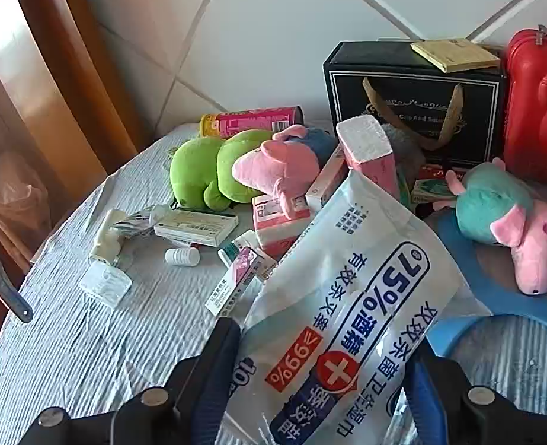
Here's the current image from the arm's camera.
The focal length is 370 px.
> How far off is the surface at (510, 245) from whoever took this picture?
0.388 m.
> How far off is the surface at (164, 302) from whoever took this picture?
0.523 m.
> How far off is the surface at (102, 62) from whoever took this picture?
0.748 m.
> How far off is the surface at (327, 140) from whoever took this picture?
0.540 m.
> How far off is the surface at (271, 66) from whoever took this picture?
0.706 m.
